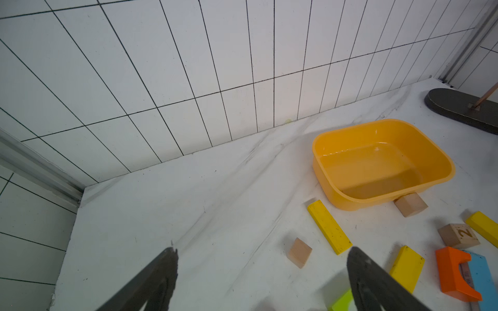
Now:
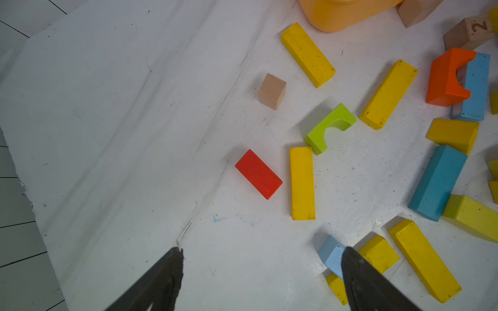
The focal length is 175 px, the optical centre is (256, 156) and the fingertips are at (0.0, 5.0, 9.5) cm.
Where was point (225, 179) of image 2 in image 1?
out of view
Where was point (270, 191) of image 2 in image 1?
out of view
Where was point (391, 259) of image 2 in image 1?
out of view
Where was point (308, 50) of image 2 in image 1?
[328, 222]
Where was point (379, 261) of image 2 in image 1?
out of view
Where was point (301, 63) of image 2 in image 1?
[323, 231]
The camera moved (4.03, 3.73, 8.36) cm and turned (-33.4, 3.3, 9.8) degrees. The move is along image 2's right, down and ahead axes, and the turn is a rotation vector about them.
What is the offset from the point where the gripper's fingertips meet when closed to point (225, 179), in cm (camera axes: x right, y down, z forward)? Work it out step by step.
Match in image 1: out of view, so can't triangulate
Depth by eye ≈ 25.3 cm
Right of the camera = (x - centre x) × depth / focal length = (225 - 256) × 25.3 / 175 = -4.5 cm
Down from the camera = (y - centre y) × depth / focal length = (179 - 156) × 25.3 / 175 = 3.3 cm
Offset = (right, down, depth) - fingertips = (-4.5, 3.3, 25.3) - (0.0, 5.0, 9.5) = (-4.5, -1.7, 15.8) cm
Would the fingertips close on that exact spot? no
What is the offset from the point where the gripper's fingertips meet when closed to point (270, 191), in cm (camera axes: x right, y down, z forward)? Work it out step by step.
Match in image 1: out of view, so can't triangulate
Depth by eye ≈ 22.0 cm
Right of the camera ≈ 1.8 cm
Down from the camera ≈ 4.2 cm
Offset = (right, down, depth) - fingertips = (1.8, 4.2, 22.0) - (0.0, 5.0, 9.5) = (1.8, -0.8, 12.5) cm
Would the fingertips close on that exact spot? no
